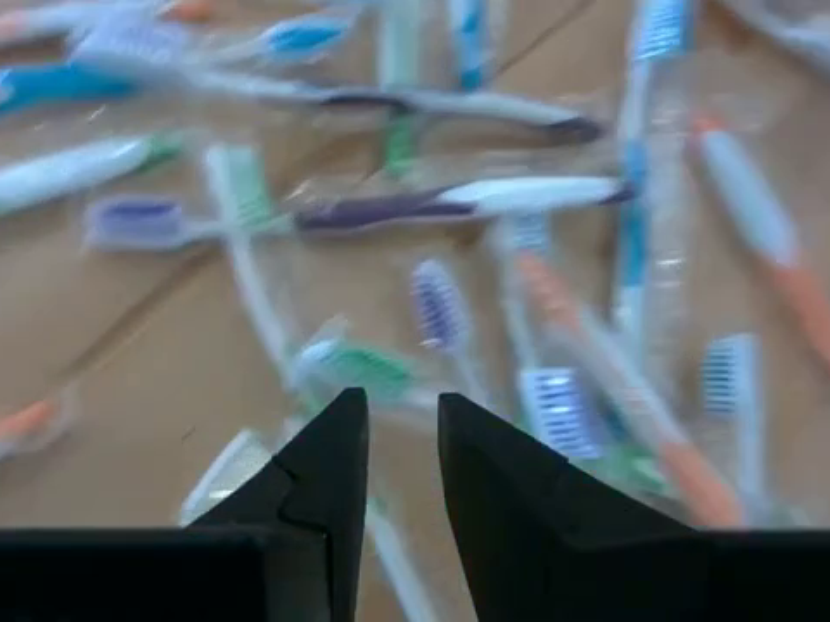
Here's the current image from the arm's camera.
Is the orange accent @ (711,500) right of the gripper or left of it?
Right!

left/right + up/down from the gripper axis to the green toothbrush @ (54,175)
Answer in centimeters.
Move the gripper 10.8 centimeters left and 3.7 centimeters up.

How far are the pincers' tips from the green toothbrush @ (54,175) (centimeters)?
I estimate 14.5 centimeters.

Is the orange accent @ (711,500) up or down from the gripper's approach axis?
In the tool frame, the vertical direction toward the orange accent @ (711,500) is down.

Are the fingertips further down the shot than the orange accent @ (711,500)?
No.

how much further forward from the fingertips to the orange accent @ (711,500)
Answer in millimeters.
57 millimeters ahead.

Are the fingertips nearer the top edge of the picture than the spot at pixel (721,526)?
Yes.

